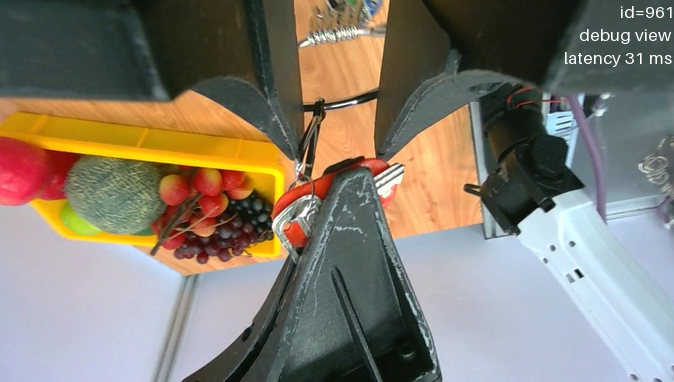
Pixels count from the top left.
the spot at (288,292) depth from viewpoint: 12 cm
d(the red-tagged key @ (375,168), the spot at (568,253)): 28 cm
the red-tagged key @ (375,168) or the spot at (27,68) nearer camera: the spot at (27,68)
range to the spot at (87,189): 41 cm
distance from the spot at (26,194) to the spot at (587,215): 59 cm
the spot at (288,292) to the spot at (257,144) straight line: 38 cm
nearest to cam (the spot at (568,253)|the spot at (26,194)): the spot at (568,253)
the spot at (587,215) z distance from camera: 31 cm
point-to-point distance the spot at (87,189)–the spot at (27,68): 47 cm
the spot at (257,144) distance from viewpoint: 47 cm
